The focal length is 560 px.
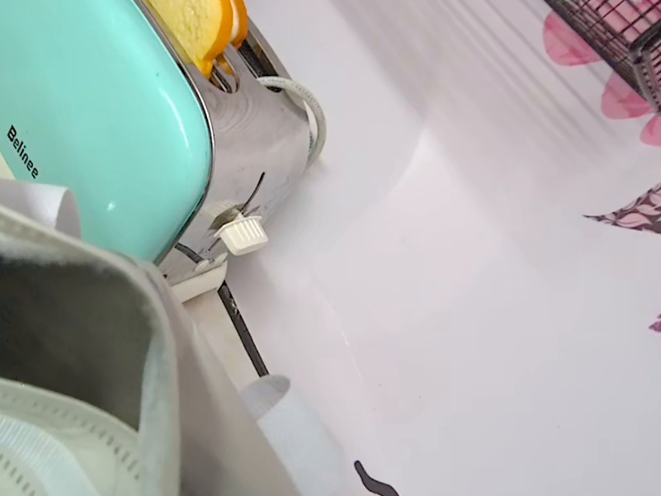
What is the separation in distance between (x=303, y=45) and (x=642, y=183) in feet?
0.919

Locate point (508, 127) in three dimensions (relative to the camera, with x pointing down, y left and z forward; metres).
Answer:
(-0.080, -0.118, 0.453)

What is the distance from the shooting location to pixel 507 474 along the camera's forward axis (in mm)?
461

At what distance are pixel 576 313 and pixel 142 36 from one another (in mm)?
335

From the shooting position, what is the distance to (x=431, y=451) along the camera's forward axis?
48.8 centimetres

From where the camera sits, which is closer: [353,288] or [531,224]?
[531,224]

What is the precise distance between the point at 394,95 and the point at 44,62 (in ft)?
0.926

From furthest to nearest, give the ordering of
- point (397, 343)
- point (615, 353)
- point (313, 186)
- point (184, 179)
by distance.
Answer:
point (313, 186) → point (397, 343) → point (615, 353) → point (184, 179)

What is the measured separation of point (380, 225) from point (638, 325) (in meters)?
0.181

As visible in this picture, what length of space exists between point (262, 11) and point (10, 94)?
0.899 feet

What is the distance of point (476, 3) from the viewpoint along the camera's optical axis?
0.462 meters

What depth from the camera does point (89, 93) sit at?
0.338 m

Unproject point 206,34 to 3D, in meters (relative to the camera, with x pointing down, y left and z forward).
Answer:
(-0.132, 0.082, 0.360)

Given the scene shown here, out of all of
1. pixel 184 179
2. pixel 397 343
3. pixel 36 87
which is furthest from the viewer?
pixel 397 343

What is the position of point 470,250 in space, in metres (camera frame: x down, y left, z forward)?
(0.002, -0.097, 0.468)

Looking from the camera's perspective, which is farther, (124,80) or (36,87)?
(36,87)

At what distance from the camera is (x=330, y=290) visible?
529mm

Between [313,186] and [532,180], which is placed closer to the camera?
[532,180]

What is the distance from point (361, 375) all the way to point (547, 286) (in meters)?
0.160

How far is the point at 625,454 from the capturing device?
0.426 metres

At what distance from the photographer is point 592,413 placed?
0.434 meters

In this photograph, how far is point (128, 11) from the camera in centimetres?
33.0

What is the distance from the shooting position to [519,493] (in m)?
0.457
